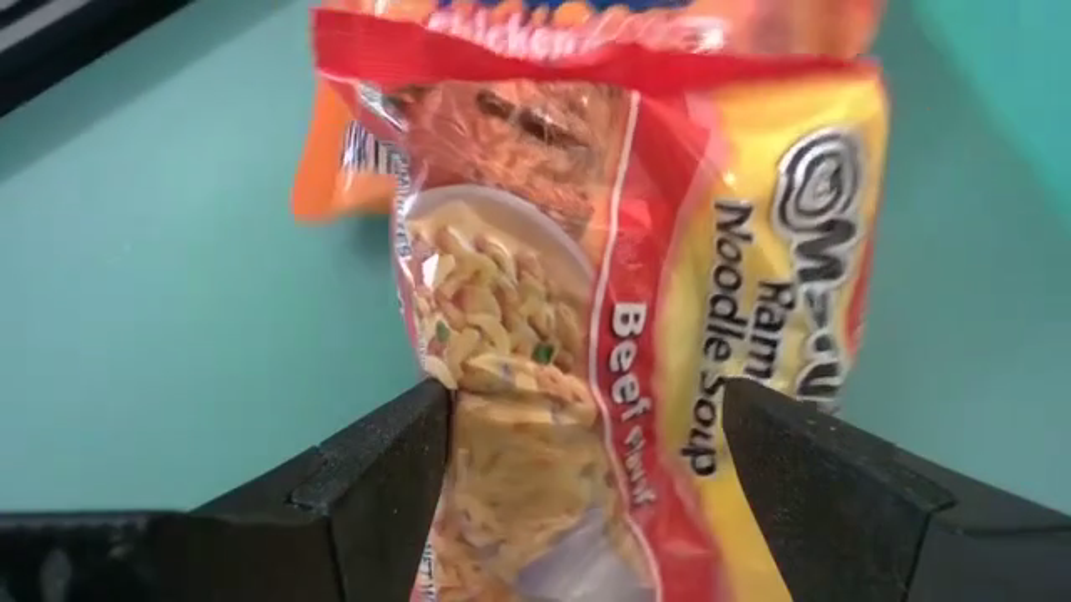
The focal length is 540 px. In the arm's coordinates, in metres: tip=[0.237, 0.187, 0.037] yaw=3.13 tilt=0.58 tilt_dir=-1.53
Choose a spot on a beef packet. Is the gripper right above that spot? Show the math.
Beef packet: pixel (620, 301)
Going straight down, the gripper lands at: (588, 402)
Gap right in the picture: about 0.007 m
Gap up in the picture: about 0.020 m
Picture right, in the arm's axes = (cos(yaw), sin(yaw)) = (cos(3.13), sin(3.13)) = (-1.000, 0.012)
Picture up, in the arm's axes = (-sin(yaw), cos(yaw)) = (-0.012, -1.000)
Move = gap right * picture right + gap up * picture up = 0.007 * (-1.000, 0.012) + 0.020 * (-0.012, -1.000) = (-0.007, -0.020) m
New position = tip + move = (0.237, 0.187) + (-0.007, -0.020) = (0.230, 0.167) m
Length of the move = sqrt((-0.007)^2 + (-0.020)^2) = 0.021 m
Lined up (within 0.02 m)? 0.021 >= 0.02, so no
